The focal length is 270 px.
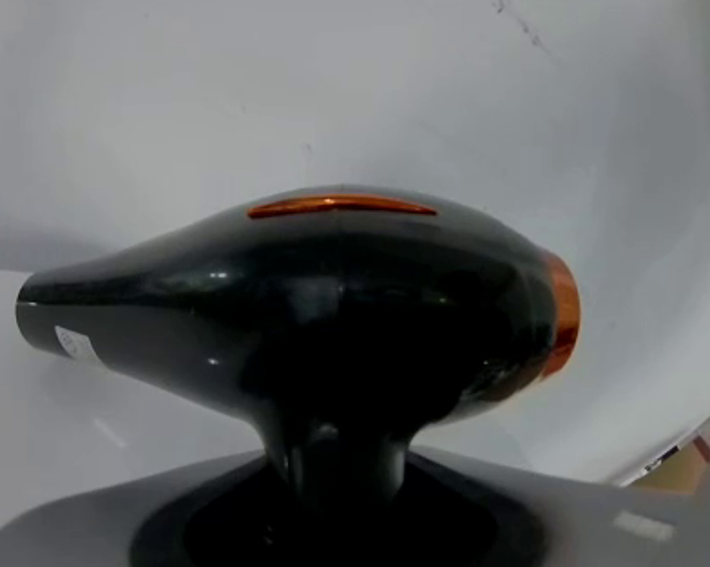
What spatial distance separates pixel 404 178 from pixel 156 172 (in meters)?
0.221

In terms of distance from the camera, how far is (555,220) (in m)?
0.247

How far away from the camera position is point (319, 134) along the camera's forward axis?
208 mm

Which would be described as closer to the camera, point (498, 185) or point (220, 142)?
point (220, 142)

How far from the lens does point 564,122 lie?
7.90 inches

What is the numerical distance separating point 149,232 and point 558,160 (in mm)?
399

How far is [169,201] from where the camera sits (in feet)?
0.732

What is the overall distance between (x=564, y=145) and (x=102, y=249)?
0.478 meters

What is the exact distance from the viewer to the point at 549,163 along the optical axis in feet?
0.723

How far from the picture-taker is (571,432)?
373mm

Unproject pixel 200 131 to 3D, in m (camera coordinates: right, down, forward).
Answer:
(-0.126, -0.130, 0.198)

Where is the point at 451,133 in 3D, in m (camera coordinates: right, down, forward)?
(0.080, -0.126, 0.210)

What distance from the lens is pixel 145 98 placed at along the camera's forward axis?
0.584 feet

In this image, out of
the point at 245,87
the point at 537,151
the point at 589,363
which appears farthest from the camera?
the point at 589,363

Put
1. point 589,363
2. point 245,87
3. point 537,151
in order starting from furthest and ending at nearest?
point 589,363 → point 537,151 → point 245,87

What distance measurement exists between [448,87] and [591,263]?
255 millimetres

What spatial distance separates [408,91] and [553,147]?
0.142 metres

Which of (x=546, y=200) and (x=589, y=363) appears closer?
(x=546, y=200)

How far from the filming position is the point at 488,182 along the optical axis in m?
0.229

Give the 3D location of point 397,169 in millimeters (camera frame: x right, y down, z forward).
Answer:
(36, -96, 224)

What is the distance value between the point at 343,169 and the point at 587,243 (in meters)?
0.277

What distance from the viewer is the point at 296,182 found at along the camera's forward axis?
22.5cm

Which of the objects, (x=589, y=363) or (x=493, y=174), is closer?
(x=493, y=174)
